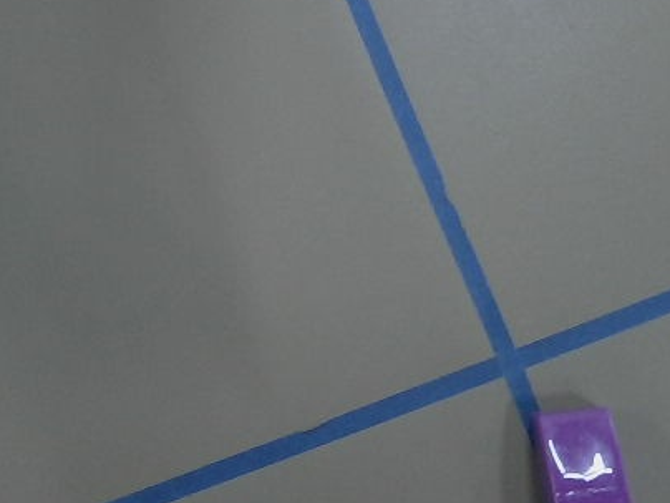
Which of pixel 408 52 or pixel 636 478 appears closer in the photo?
pixel 636 478

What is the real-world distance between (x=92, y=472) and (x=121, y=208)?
0.126 metres

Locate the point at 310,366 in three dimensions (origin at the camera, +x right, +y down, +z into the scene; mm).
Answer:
(-11, 54, 364)

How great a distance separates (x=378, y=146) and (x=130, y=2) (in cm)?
14.5

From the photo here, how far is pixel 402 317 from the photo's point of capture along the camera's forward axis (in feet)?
1.188

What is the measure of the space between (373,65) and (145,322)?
0.166 m

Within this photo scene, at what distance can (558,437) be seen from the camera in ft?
1.062

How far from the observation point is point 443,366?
0.357m

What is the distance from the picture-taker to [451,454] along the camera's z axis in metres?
0.351

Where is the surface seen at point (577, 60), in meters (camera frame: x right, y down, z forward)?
(0.117, -0.092, 0.369)

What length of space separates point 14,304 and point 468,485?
23.3cm

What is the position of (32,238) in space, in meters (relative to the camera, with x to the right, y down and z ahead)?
(-0.147, -0.006, 0.386)

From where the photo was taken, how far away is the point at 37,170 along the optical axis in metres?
0.390

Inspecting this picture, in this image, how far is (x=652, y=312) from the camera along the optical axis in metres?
0.350

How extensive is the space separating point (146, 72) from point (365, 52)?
109mm

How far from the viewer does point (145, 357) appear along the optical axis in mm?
373

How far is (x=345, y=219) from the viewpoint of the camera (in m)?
0.371

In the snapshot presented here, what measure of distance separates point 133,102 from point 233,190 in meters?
0.067

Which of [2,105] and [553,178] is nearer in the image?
[553,178]

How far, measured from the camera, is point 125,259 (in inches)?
14.95

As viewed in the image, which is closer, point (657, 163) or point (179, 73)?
point (657, 163)
